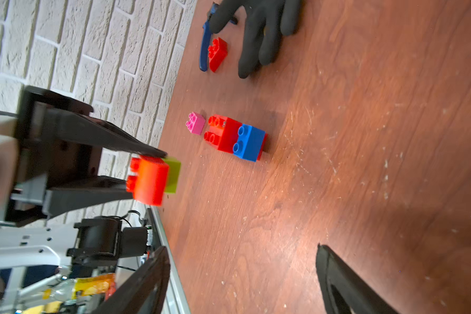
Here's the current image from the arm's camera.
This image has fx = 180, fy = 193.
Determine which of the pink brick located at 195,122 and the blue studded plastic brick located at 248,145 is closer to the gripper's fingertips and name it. The blue studded plastic brick
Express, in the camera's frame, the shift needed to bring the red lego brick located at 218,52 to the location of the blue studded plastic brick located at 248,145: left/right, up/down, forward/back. 0.05m right, then 0.16m down, then 0.14m back
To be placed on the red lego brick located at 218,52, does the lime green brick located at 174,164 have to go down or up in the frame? Up
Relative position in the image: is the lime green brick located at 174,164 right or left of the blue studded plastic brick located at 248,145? Left
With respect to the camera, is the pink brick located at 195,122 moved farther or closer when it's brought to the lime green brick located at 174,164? Closer
